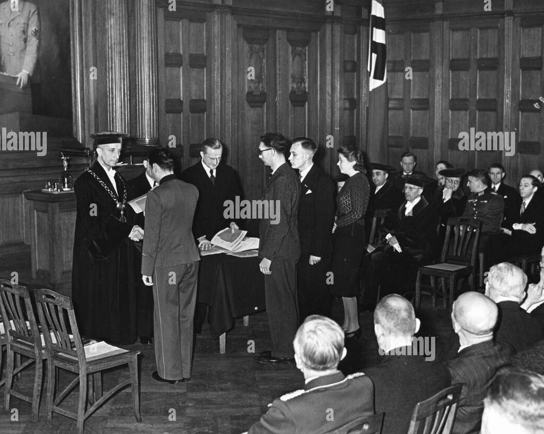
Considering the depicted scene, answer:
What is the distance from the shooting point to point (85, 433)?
4.94m

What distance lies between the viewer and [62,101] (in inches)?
350

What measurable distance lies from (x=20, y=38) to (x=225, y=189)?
9.23 feet

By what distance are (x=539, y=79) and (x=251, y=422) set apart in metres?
7.38

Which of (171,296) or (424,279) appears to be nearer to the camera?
(171,296)

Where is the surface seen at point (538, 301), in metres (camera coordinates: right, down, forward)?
(1.70, 0.54, 5.21)

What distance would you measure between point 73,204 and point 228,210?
1.49 metres

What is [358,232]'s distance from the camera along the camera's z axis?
672 centimetres

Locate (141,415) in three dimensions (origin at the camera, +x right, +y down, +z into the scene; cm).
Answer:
(-85, 129, 525)

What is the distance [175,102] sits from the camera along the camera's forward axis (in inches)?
388

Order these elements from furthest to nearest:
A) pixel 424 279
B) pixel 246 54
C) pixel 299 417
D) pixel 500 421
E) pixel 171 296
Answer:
pixel 246 54
pixel 424 279
pixel 171 296
pixel 299 417
pixel 500 421

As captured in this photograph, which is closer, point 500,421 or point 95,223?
point 500,421

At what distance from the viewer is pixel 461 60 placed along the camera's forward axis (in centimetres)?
1124

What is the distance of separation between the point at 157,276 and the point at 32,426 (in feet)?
4.14

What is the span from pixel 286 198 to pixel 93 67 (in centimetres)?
408

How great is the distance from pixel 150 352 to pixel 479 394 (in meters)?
3.59

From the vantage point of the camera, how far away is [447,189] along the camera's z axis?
9138mm

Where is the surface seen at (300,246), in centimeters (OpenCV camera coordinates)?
(22, 22, 621)

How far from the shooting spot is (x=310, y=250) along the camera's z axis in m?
6.30

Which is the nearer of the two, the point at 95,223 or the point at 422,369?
the point at 422,369

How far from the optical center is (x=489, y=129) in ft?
36.7

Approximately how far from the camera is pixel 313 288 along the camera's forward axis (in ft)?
21.2

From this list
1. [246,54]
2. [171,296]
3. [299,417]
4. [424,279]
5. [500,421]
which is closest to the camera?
[500,421]
